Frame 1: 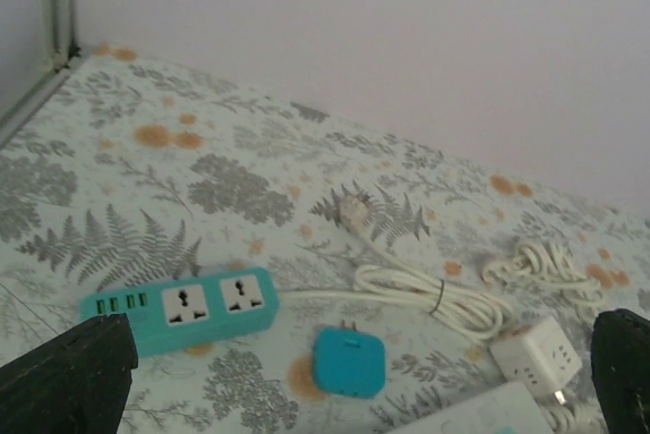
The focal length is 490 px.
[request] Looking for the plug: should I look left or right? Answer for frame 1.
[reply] right
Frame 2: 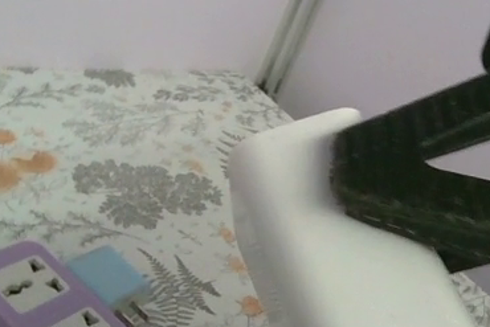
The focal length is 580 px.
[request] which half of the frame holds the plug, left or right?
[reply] left
